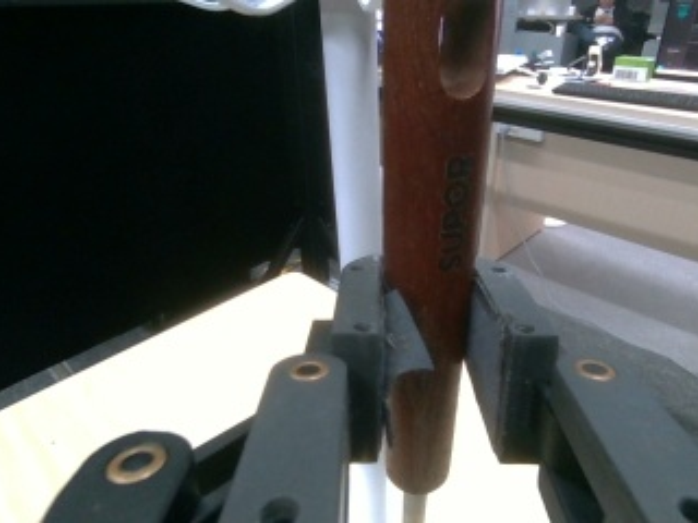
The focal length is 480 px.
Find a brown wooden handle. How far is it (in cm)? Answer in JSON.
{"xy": [452, 153], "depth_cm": 8.2}
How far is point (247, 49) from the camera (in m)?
1.320
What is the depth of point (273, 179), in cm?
159.0
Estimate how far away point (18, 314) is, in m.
1.184
